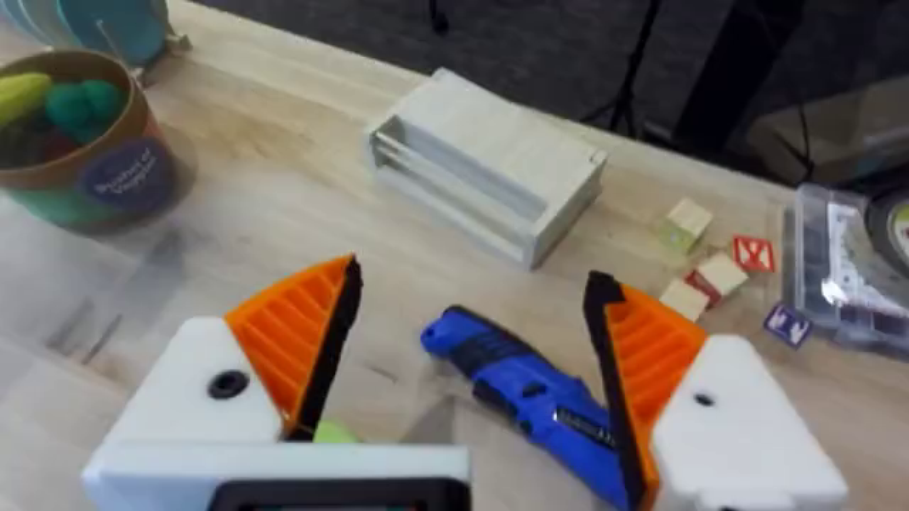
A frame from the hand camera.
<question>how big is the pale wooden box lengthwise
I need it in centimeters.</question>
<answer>19.0 cm</answer>
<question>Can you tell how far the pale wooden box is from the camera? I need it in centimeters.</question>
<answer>44.3 cm</answer>
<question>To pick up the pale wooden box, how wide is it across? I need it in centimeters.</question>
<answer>12.2 cm</answer>
